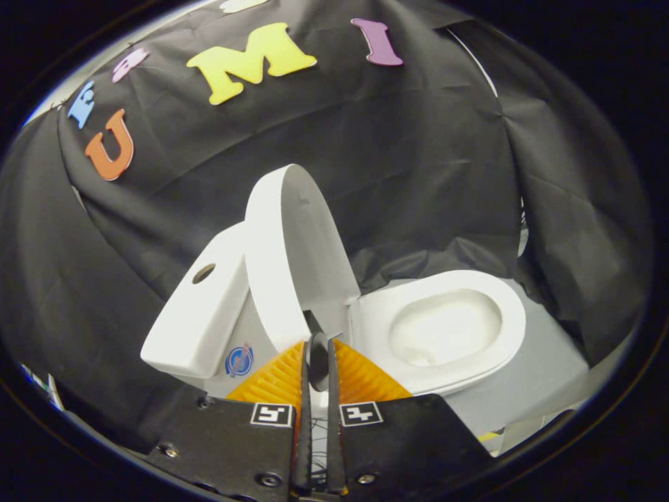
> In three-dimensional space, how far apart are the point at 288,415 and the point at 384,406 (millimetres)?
38
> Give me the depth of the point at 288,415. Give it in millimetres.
62
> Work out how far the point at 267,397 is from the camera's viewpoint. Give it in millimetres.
81
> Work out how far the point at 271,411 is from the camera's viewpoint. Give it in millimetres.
64
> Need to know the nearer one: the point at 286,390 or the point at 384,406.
point at 384,406
